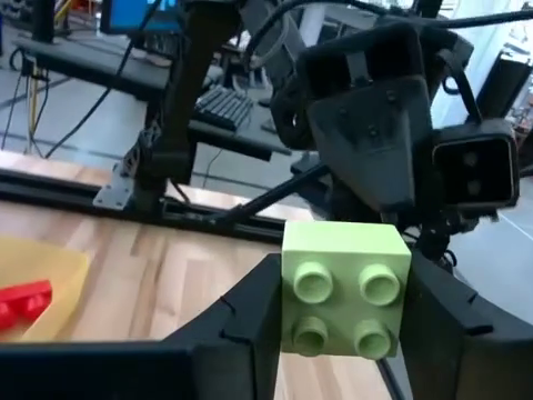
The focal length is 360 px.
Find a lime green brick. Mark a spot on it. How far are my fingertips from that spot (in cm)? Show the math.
Where the fingertips would meet: at (334, 266), depth ≈ 11.0 cm
Lime green brick: at (345, 257), depth ≈ 8.8 cm
Ahead = object depth - fingertip depth = 8.8 - 11.0 = -2.2 cm
Right of the fingertips ≈ 0.1 cm
Down from the fingertips ≈ -0.6 cm
Total distance = √(ahead² + right² + down²) = √((-2.2)² + 0.1² + (-0.6)²) = 2.3 cm
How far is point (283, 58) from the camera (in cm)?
34.3
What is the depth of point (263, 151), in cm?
108.0
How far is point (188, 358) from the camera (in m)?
0.04
